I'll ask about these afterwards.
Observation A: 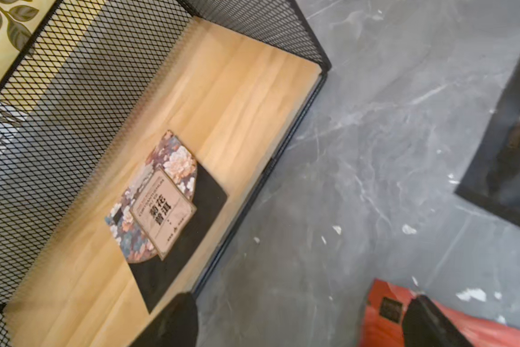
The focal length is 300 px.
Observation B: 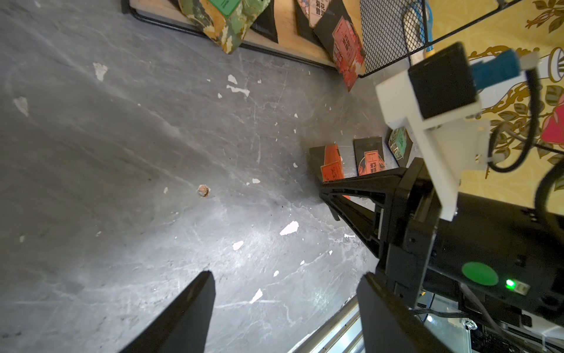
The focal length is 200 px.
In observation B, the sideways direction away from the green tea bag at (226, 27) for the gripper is right.
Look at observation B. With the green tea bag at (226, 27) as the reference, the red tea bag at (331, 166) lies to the right in the picture.
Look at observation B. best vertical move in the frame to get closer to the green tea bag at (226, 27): up
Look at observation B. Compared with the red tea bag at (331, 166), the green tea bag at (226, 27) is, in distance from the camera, closer.
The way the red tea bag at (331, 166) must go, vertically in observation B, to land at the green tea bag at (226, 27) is up.
